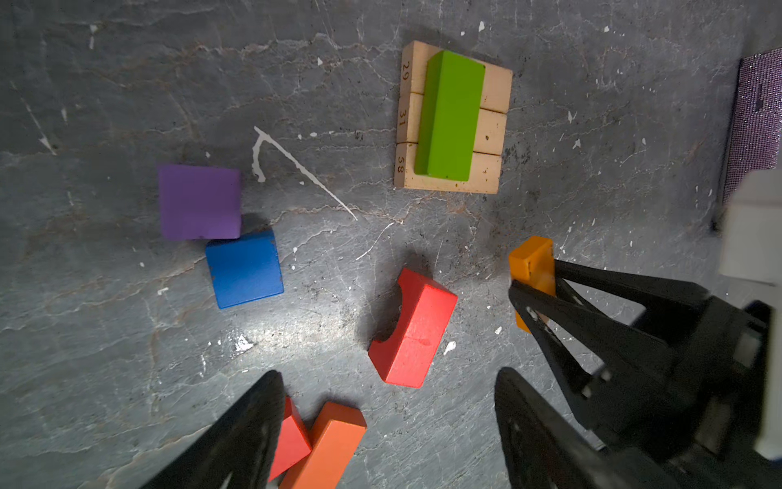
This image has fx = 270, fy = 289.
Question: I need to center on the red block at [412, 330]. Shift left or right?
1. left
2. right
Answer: 2.

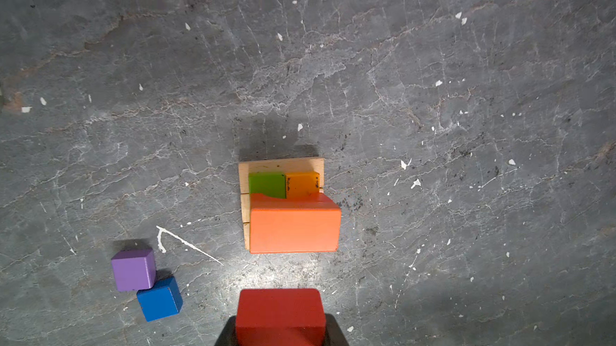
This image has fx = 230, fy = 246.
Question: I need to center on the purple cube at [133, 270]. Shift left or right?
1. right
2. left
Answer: 2.

